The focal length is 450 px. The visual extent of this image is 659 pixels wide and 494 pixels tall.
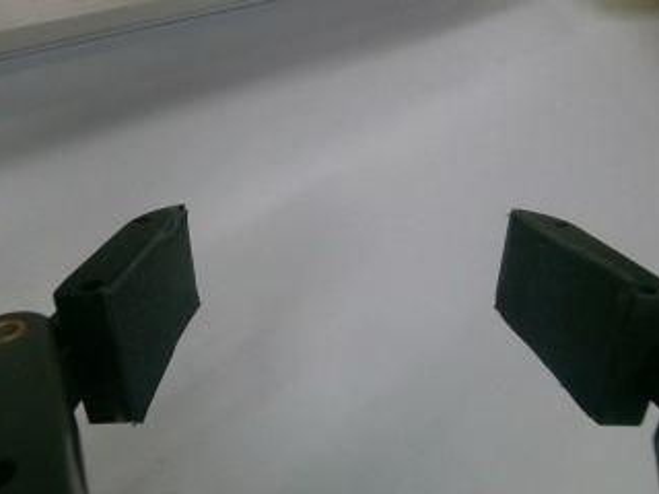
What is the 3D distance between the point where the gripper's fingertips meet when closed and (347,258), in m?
0.078

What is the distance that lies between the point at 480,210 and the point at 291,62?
0.118m

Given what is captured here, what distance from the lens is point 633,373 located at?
0.258ft

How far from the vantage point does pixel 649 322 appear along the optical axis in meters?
0.075

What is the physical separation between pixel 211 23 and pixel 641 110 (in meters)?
0.295

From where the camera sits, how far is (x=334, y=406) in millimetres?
158

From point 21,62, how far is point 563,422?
26.1cm

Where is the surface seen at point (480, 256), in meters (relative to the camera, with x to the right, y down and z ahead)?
(0.070, 0.004, 0.210)

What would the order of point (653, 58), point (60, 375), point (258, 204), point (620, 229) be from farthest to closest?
point (653, 58) → point (620, 229) → point (258, 204) → point (60, 375)

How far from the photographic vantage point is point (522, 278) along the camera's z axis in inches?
3.97

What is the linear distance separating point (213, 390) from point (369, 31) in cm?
20.5

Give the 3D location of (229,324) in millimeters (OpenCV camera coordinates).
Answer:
(-35, 27, 157)

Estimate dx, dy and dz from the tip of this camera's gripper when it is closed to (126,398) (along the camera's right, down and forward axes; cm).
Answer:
(-3.7, 3.1, -3.2)

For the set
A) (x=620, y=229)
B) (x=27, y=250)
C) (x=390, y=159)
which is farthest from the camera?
(x=620, y=229)

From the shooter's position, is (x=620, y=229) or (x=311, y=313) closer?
(x=311, y=313)

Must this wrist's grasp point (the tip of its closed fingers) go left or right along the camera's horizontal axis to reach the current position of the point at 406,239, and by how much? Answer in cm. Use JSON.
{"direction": "right", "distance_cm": 3.2}

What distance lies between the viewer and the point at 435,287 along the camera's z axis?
194mm

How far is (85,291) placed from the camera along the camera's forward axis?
0.228 feet

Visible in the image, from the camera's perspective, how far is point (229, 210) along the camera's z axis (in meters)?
0.175

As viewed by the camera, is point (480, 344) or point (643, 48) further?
point (643, 48)

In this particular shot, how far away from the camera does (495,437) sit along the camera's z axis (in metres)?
0.175

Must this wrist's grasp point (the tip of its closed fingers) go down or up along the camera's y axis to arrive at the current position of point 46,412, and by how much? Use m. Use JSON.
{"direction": "down", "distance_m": 0.025}

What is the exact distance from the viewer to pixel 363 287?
182mm

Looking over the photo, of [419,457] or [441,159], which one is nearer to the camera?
[419,457]

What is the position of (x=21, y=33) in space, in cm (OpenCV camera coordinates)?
(-11.4, -7.9, 16.2)

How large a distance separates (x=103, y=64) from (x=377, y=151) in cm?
12.4

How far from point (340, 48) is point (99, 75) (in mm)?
119
